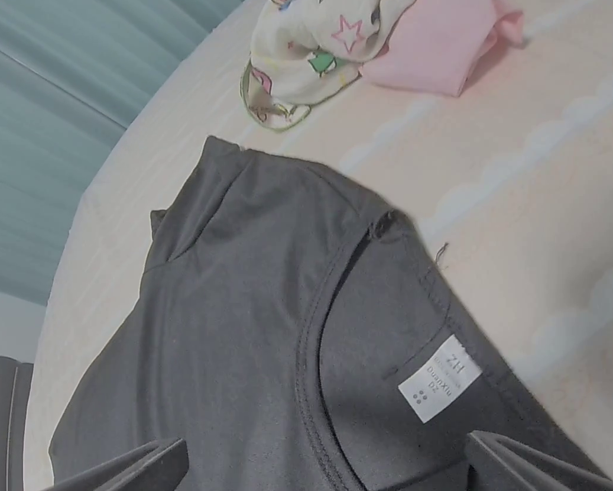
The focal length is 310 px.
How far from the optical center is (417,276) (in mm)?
135

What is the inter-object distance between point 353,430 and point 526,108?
0.187m

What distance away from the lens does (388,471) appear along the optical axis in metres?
0.101

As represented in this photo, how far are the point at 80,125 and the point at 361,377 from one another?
5.669 ft

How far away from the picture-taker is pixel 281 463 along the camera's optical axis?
5.03 inches

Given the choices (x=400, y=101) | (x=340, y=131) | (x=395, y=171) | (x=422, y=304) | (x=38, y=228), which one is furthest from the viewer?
(x=38, y=228)

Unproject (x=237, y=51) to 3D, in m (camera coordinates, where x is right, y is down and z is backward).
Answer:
(-0.128, -0.365, -0.529)

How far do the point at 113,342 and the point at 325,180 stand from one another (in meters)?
0.295

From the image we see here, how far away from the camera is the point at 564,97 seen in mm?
127

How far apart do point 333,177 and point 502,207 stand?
9.8 centimetres

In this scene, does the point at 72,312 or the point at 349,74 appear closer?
the point at 349,74

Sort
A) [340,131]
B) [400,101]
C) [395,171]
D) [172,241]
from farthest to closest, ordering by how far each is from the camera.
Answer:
[172,241]
[340,131]
[400,101]
[395,171]

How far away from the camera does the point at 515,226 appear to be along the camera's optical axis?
119 millimetres

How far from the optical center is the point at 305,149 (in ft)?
0.781

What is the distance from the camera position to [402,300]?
5.31 inches

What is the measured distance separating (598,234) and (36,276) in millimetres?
2677

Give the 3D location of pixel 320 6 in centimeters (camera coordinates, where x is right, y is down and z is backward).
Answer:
(0.8, -16.4, -18.4)

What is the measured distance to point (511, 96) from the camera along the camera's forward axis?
0.482 feet

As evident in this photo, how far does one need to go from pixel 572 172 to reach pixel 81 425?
51.3 cm

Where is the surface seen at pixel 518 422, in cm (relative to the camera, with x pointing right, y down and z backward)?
(7.6, 6.1, -8.3)

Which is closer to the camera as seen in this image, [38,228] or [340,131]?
[340,131]

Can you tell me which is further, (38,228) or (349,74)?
(38,228)

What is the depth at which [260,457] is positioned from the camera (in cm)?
13.6
